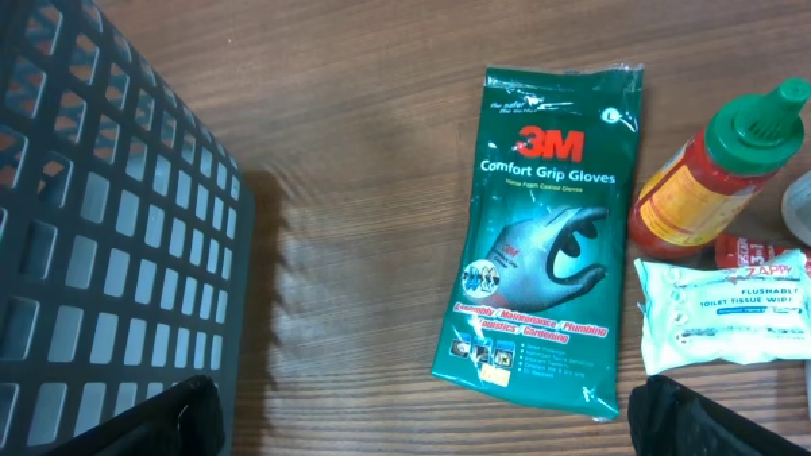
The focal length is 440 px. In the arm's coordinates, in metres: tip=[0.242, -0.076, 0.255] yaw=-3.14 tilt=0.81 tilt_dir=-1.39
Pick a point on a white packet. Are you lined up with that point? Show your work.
White packet: at (742, 316)
Where the gripper would land if it went straight down: (491, 397)
Gap right in the picture ≈ 0.174 m
Gap up in the picture ≈ 0.054 m
Picture right, in the arm's axes = (cos(yaw), sin(yaw)) = (cos(-3.14), sin(-3.14)) = (-1.000, -0.002)
Picture up, in the arm's axes = (-sin(yaw), cos(yaw)) = (0.002, -1.000)
Move = gap right × picture right + gap up × picture up = 0.174 × (-1.000, -0.002) + 0.054 × (0.002, -1.000) = (-0.174, -0.054) m
New position = tip + move = (0.242, -0.076) + (-0.174, -0.054) = (0.068, -0.130) m
Length of the move = √((-0.174)² + (-0.054)²) = 0.182 m
Lined up (within 0.02 m)? 0.182 ≥ 0.02, so no
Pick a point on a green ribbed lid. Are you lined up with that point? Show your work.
Green ribbed lid: at (753, 134)
Where the gripper would land if it went straight down: (491, 397)
Gap right in the picture ≈ 0.139 m
Gap up in the picture ≈ 0.123 m
Picture right, in the arm's axes = (cos(yaw), sin(yaw)) = (cos(-3.14), sin(-3.14)) = (-1.000, -0.002)
Picture up, in the arm's axes = (-sin(yaw), cos(yaw)) = (0.002, -1.000)
Move = gap right × picture right + gap up × picture up = 0.139 × (-1.000, -0.002) + 0.123 × (0.002, -1.000) = (-0.139, -0.123) m
New position = tip + move = (0.242, -0.076) + (-0.139, -0.123) = (0.103, -0.199) m
Length of the move = √((-0.139)² + (-0.123)²) = 0.186 m
Lined up (within 0.02 m)? 0.186 ≥ 0.02, so no
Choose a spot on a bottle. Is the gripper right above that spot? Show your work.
Bottle: at (694, 196)
Where the gripper would land if it went straight down: (491, 397)
Gap right in the picture ≈ 0.129 m
Gap up in the picture ≈ 0.115 m
Picture right, in the arm's axes = (cos(yaw), sin(yaw)) = (cos(-3.14), sin(-3.14)) = (-1.000, -0.002)
Picture up, in the arm's axes = (-sin(yaw), cos(yaw)) = (0.002, -1.000)
Move = gap right × picture right + gap up × picture up = 0.129 × (-1.000, -0.002) + 0.115 × (0.002, -1.000) = (-0.129, -0.115) m
New position = tip + move = (0.242, -0.076) + (-0.129, -0.115) = (0.113, -0.191) m
Length of the move = √((-0.129)² + (-0.115)²) = 0.173 m
Lined up (within 0.02 m)? 0.173 ≥ 0.02, so no
